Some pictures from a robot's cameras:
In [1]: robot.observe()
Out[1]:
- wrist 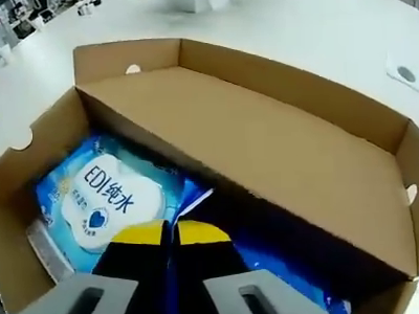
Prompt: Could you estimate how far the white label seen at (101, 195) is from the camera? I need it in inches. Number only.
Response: 6.1

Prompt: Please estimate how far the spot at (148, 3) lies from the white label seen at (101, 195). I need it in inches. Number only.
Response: 26.3

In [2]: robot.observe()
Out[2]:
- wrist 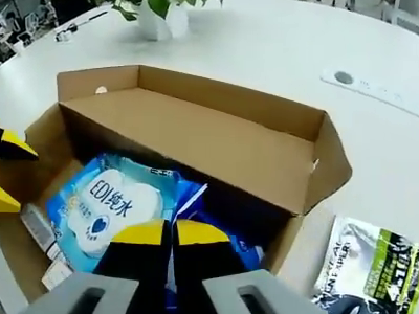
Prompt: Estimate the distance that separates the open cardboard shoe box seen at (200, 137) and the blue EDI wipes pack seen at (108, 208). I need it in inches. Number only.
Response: 4.0

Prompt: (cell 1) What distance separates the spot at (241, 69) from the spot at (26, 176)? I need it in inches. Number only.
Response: 10.2

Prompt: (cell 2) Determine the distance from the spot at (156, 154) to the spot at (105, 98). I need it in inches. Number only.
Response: 6.5

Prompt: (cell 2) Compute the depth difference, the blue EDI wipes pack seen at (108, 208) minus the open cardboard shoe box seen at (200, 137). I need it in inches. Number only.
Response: -2.1

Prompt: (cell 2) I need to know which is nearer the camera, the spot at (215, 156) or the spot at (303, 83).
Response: spot at (215, 156)

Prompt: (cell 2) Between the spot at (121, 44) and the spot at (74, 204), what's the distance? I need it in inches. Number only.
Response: 22.3

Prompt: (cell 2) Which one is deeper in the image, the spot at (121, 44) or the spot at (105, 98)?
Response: spot at (121, 44)

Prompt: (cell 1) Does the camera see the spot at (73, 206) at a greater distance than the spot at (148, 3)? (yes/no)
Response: no

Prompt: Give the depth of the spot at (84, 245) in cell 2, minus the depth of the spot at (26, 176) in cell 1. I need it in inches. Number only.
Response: -1.2

